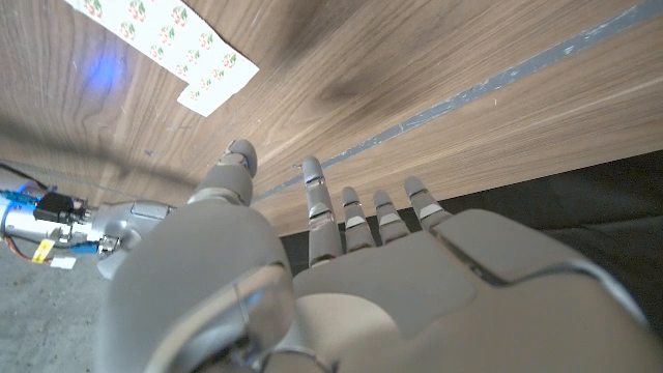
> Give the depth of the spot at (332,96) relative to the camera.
27.8 centimetres.
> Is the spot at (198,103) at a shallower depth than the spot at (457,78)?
No.
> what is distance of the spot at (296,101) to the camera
28.8 centimetres.
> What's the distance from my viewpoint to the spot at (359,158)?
40.3 centimetres.
